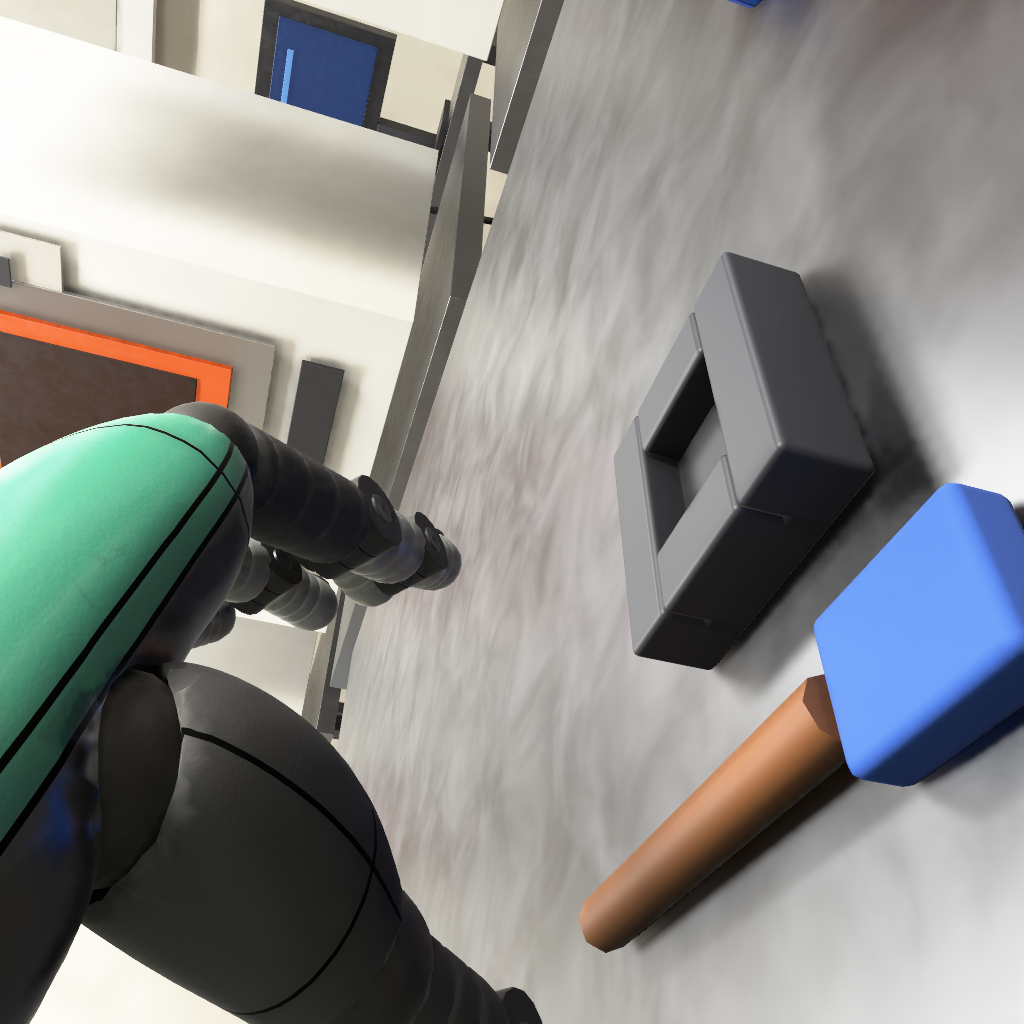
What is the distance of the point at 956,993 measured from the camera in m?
0.15

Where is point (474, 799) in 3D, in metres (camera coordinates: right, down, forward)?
(-0.020, 0.150, 0.483)

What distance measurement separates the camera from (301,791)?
0.10 m

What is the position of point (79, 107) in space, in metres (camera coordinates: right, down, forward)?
(-0.846, -0.791, 1.805)

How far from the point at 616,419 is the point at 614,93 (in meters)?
0.25

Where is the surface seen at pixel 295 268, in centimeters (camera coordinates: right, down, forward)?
(-39.0, -43.9, 166.4)

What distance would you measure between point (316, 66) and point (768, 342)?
3.24 metres

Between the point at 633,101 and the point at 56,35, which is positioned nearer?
the point at 633,101

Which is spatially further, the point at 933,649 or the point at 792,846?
the point at 792,846

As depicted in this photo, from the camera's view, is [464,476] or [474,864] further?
[464,476]

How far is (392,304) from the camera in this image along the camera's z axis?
168.0 centimetres

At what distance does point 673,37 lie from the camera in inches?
17.04

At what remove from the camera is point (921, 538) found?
0.515 feet

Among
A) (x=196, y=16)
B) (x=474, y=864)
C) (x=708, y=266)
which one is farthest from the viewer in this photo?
(x=196, y=16)

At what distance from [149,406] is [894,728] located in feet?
5.93

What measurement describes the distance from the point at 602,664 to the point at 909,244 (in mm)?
185

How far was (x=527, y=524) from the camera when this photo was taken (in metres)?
0.50

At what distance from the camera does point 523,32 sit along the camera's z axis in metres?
1.33

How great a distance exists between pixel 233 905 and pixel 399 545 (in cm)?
10.0

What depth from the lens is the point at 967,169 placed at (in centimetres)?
19.1

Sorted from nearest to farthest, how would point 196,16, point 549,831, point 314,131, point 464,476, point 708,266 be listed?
point 708,266 < point 549,831 < point 464,476 < point 314,131 < point 196,16

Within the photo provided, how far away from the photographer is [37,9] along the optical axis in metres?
3.95

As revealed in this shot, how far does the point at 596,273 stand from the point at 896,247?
277 millimetres
